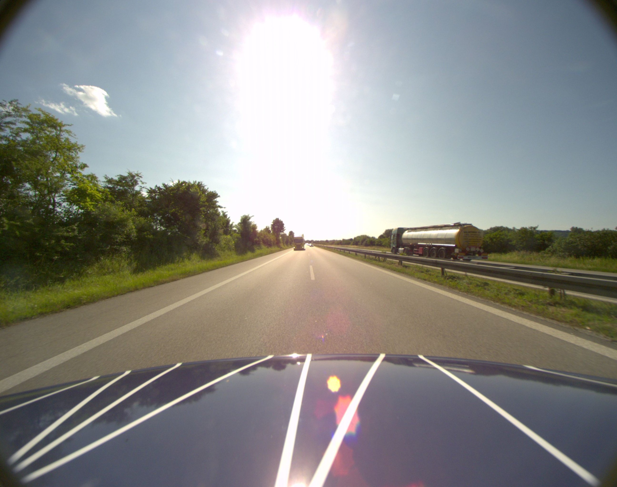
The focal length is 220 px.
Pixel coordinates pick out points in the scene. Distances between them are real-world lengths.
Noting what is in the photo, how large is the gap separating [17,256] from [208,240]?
1778 centimetres

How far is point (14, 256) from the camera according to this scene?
25.7 feet

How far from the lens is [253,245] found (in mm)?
41412

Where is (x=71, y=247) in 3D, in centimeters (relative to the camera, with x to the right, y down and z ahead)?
(-973, 6, 884)

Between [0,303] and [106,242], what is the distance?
5.46m

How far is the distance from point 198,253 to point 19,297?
565 inches

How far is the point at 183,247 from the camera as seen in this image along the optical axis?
63.2 ft

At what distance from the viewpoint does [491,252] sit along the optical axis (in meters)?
15.4

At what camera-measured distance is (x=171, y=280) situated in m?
10.1

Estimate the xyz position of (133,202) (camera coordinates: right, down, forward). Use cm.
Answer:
(-1450, -355, 1779)

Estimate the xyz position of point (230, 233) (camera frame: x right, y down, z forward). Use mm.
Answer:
(-13606, -2204, 37379)

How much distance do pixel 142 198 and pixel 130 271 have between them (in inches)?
427

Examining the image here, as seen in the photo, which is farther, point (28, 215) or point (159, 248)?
point (159, 248)

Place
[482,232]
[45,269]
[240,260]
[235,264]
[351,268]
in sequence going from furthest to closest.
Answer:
[240,260], [235,264], [482,232], [351,268], [45,269]

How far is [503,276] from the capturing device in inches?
226

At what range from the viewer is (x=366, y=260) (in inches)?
689

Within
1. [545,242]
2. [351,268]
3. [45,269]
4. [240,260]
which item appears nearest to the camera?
[45,269]

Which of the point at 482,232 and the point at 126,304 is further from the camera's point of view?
the point at 482,232

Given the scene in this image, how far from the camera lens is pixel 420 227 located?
24.1m

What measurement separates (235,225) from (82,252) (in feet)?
127

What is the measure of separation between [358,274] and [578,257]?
2473 centimetres

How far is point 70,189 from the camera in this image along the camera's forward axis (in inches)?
414

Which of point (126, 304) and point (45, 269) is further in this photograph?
point (45, 269)
